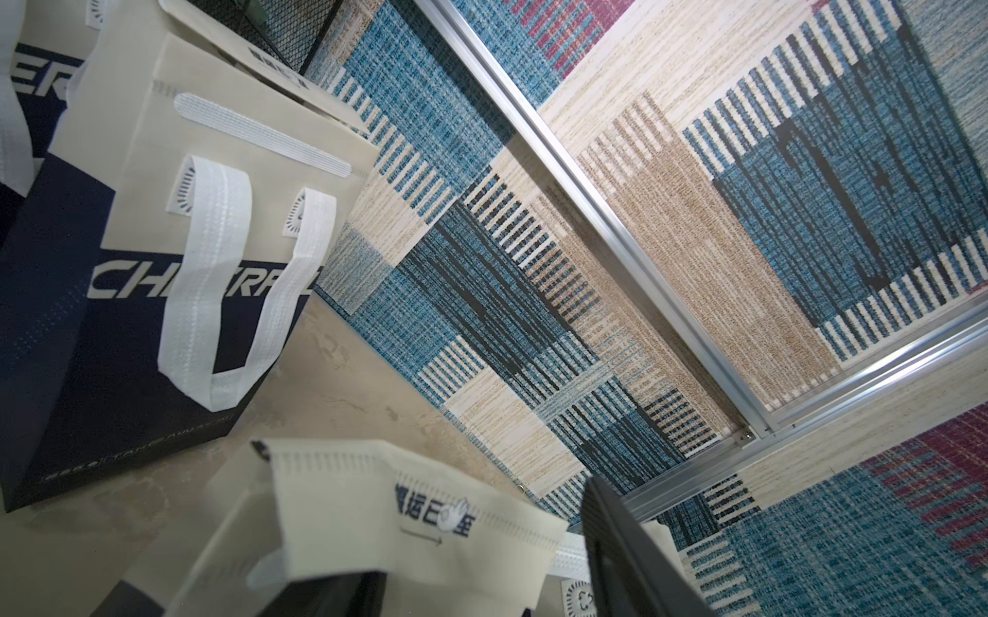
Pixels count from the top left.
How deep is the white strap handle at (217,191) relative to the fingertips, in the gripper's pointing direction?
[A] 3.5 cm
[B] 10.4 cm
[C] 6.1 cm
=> B
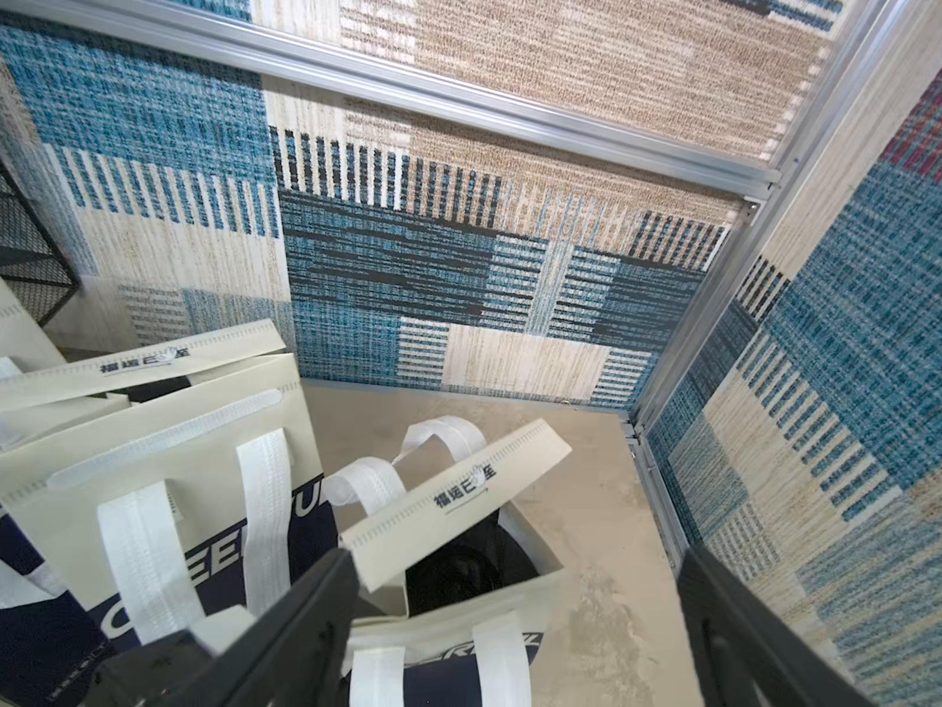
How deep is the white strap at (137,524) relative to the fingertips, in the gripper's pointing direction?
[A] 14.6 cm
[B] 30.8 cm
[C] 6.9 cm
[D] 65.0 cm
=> C
